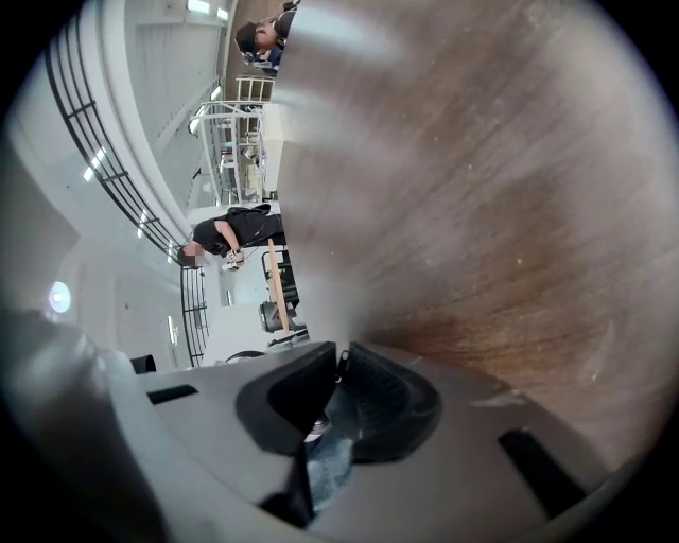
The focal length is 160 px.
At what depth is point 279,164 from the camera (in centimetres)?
41.3

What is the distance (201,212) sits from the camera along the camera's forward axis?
2.566 m
